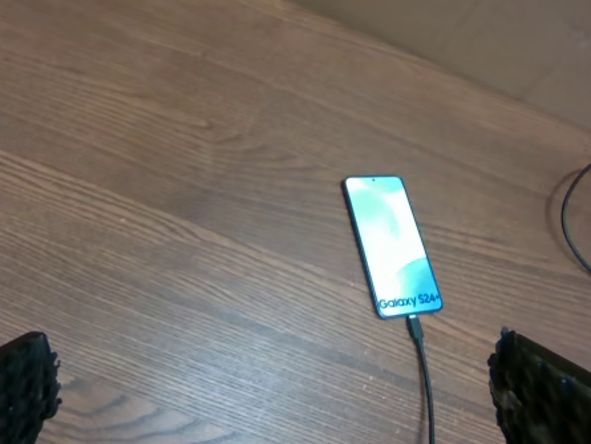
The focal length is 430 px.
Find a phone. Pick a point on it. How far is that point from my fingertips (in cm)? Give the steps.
Where the fingertips would meet: at (258, 358), depth ~ 9.5 cm
Phone: at (399, 269), depth ~ 44.8 cm
Forward = object depth - fingertip depth = 44.8 - 9.5 = 35.3 cm
Right of the fingertips ~ 14.2 cm
Down from the fingertips ~ 3.2 cm
Distance = sqrt(forward**2 + right**2 + down**2) = sqrt(35.3**2 + 14.2**2 + 3.2**2) = 38.2 cm
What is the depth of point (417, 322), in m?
0.43
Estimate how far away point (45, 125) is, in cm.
43.1
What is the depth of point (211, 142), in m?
0.47
